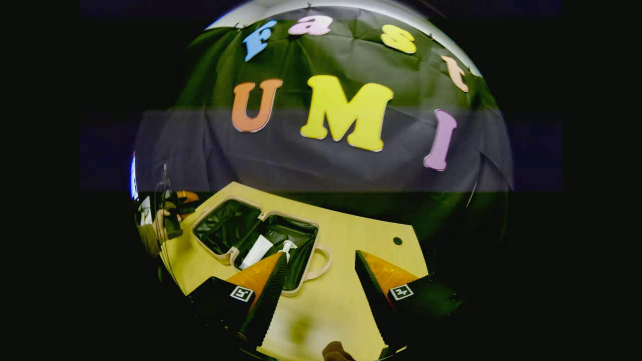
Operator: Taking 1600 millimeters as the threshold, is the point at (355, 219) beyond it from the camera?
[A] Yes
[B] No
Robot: [B] No
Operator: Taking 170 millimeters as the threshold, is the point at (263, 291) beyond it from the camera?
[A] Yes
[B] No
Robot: [B] No
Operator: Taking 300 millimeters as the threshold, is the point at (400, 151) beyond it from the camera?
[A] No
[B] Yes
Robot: [B] Yes
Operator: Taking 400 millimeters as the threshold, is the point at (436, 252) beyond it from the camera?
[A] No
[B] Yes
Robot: [B] Yes
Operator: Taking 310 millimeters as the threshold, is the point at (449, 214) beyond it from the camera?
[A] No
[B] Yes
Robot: [B] Yes
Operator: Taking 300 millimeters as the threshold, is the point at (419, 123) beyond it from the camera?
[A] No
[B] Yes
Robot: [B] Yes
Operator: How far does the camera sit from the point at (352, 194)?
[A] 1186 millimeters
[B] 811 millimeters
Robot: [B] 811 millimeters
